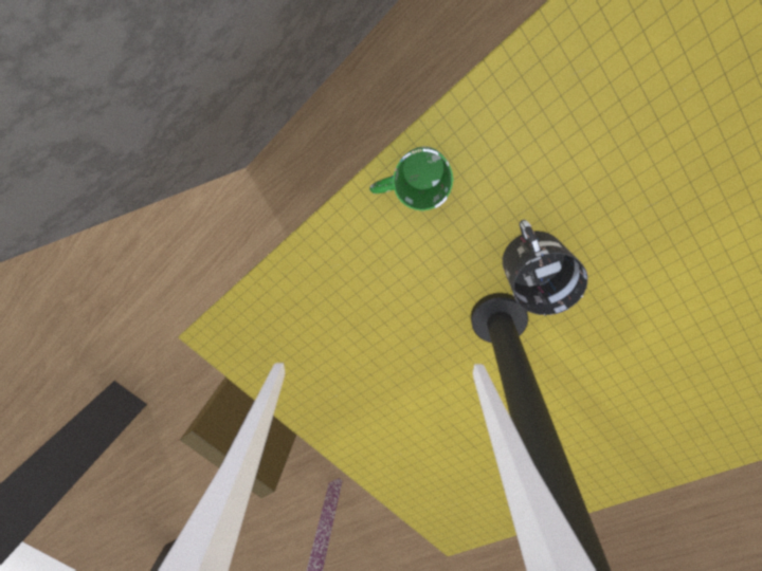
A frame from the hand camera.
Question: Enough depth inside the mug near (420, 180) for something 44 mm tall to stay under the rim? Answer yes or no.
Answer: yes

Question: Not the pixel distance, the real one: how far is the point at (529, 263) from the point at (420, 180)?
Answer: approximately 209 mm

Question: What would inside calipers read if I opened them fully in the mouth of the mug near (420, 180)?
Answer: approximately 68 mm

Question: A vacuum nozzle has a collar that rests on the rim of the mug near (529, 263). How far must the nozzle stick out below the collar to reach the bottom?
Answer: approximately 83 mm

